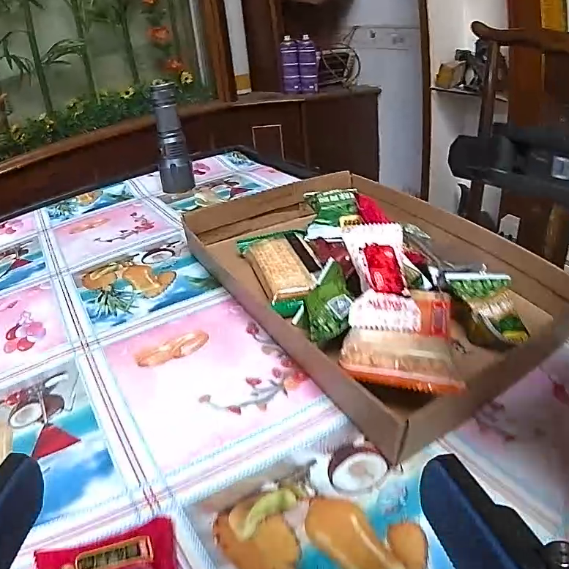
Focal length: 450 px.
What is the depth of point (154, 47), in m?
1.291
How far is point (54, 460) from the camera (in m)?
0.242
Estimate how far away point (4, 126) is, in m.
1.138
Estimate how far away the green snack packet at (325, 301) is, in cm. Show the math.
Physical size: about 2.9 cm
Edge pixels: (304, 308), (349, 294)
Apparent size = sqrt((349 - 304)^2 + (308 - 294)^2) = 47 px
Distance = focal length * physical size / apparent size = 450 * 2.9 / 47 = 27.8 cm
